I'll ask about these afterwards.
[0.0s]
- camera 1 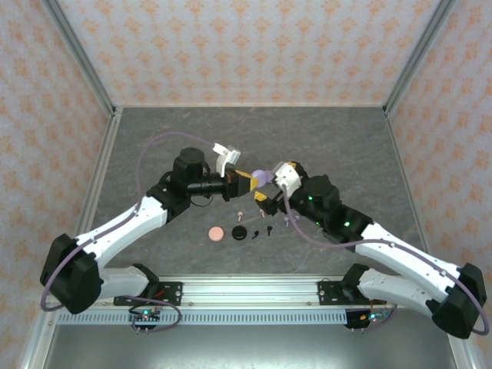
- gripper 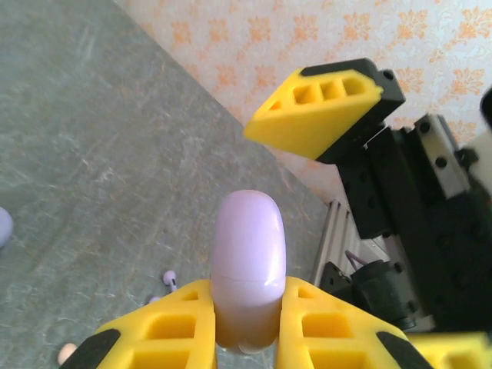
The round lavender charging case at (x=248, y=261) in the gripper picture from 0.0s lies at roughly 7 centimetres from the camera.
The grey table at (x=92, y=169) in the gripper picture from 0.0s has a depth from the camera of 37 centimetres.
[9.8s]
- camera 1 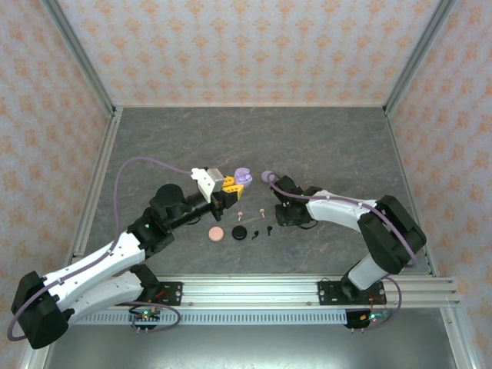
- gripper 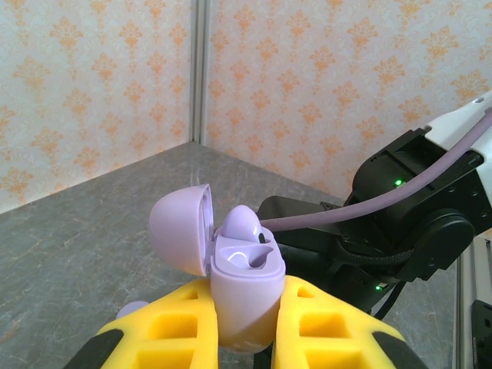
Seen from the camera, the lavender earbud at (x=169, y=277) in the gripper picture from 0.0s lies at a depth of 34 centimetres.
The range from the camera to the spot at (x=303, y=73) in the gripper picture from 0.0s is 14 centimetres.
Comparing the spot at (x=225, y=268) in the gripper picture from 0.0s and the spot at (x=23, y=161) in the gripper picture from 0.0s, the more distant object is the spot at (x=23, y=161) in the gripper picture from 0.0s.
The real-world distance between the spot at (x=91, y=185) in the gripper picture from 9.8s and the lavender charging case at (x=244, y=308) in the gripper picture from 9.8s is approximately 65 centimetres.
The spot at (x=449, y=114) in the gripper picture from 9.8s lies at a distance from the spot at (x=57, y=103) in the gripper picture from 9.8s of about 63 centimetres.
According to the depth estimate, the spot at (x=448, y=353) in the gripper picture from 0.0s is 10 centimetres from the camera.
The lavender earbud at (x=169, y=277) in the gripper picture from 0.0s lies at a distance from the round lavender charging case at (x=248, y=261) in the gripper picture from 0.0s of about 30 centimetres.
